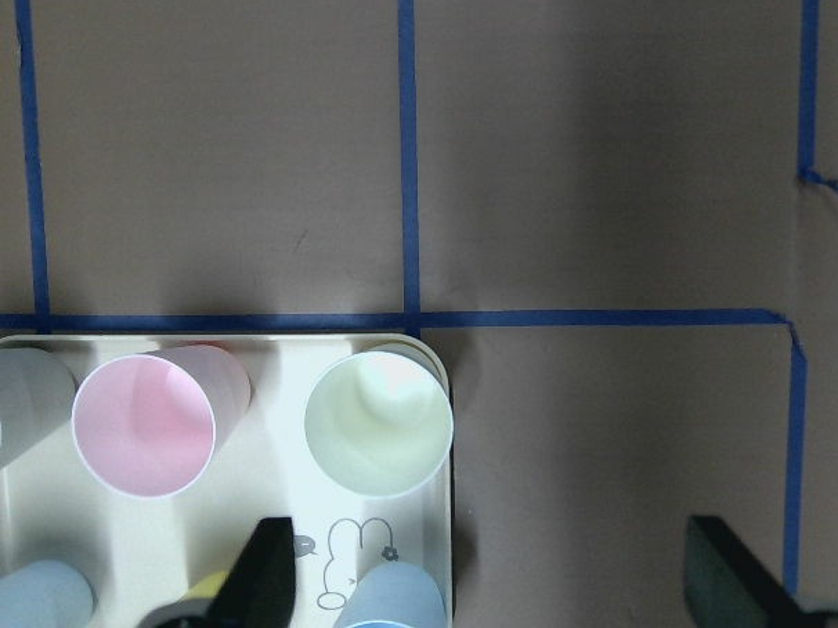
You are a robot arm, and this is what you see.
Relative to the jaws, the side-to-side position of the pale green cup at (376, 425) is 58 millimetres to the left.
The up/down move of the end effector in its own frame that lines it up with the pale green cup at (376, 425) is 50 millimetres down.
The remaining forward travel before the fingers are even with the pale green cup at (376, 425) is 240 millimetres.
